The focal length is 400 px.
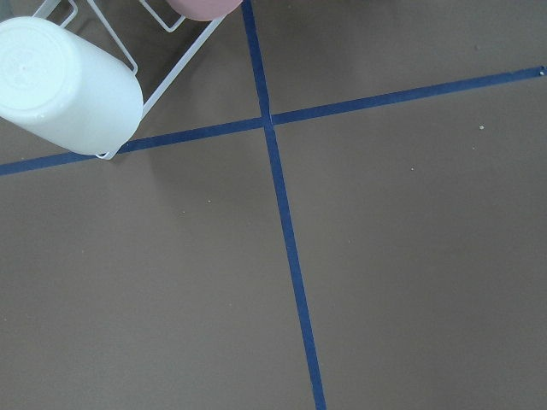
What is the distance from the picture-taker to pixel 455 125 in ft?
1.23

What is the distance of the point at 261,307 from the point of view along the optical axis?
375mm

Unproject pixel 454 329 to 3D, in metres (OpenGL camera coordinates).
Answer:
(0.172, -0.117, -0.377)

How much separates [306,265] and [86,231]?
208mm

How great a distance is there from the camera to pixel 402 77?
0.37 meters

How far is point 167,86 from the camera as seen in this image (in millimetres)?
367

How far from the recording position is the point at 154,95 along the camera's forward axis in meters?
0.36

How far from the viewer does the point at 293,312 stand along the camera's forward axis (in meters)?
0.38

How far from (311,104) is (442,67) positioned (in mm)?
128

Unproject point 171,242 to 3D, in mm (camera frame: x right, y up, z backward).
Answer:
(-96, -33, -373)

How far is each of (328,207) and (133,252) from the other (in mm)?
188

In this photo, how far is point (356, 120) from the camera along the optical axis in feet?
1.22

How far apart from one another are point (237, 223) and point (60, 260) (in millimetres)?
169

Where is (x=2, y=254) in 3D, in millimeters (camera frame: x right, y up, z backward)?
(-254, -45, -371)

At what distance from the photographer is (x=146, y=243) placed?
14.66 inches

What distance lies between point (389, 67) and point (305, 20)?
0.293 feet

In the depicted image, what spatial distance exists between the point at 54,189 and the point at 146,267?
0.11 m

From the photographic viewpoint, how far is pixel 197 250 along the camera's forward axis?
0.37 metres
